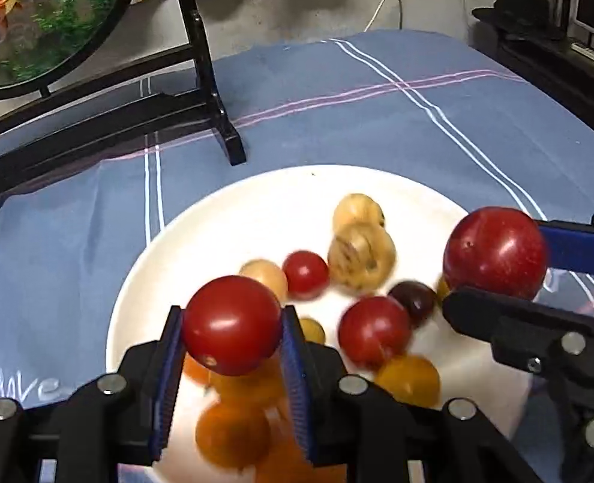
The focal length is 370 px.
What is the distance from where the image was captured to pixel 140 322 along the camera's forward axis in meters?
0.21

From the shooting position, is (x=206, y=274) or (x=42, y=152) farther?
(x=42, y=152)

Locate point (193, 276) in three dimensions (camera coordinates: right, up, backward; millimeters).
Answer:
(-71, -24, -249)

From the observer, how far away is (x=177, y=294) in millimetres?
238

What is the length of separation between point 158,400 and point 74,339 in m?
0.20

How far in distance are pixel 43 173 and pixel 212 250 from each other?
252 millimetres

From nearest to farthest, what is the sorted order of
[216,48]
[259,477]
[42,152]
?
[259,477], [42,152], [216,48]

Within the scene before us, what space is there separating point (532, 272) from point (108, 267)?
0.934 feet

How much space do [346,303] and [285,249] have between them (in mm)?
61

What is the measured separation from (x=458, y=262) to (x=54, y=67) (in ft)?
1.24

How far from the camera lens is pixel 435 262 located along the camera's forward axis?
247 mm

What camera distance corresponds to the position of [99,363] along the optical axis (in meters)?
0.22

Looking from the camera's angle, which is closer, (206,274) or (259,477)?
(259,477)

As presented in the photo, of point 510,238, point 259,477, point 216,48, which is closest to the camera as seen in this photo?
point 510,238

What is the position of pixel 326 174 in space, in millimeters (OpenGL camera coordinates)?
(24, 52, -287)

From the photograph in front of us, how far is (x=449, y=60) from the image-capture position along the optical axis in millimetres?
459

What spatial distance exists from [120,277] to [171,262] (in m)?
0.06

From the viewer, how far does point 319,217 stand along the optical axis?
0.920 feet

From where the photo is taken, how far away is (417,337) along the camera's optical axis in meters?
0.22

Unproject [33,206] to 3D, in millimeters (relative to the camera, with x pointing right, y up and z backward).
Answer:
(-287, 35, -329)

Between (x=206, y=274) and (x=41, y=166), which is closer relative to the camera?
(x=206, y=274)

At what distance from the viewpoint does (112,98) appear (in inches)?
18.63

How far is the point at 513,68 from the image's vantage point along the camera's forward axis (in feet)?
3.09
